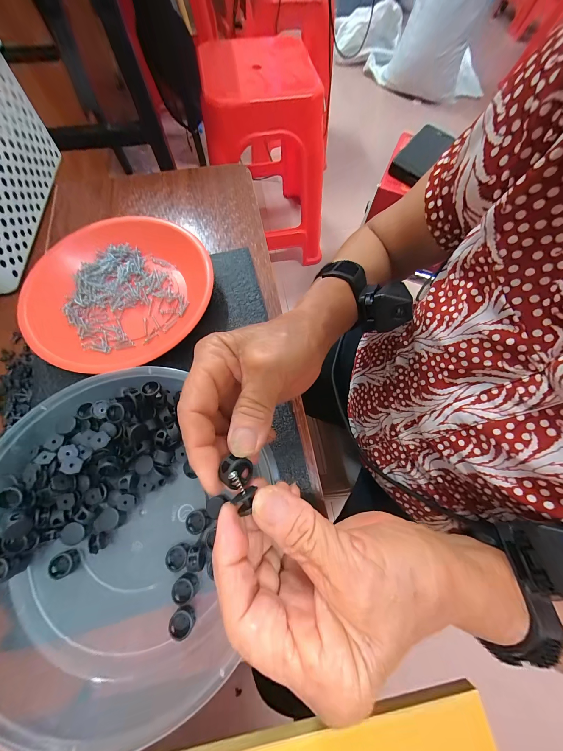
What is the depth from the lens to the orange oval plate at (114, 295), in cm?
27.2
